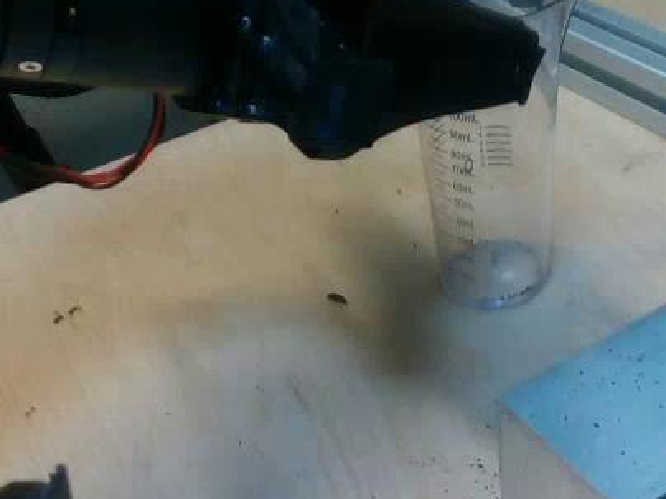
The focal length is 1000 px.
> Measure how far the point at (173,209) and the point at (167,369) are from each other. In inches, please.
4.2
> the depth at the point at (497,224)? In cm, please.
33.8
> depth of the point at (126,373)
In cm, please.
36.8
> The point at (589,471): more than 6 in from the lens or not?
Yes
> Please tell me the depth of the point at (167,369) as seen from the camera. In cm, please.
36.6
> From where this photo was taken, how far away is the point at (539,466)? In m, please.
0.252
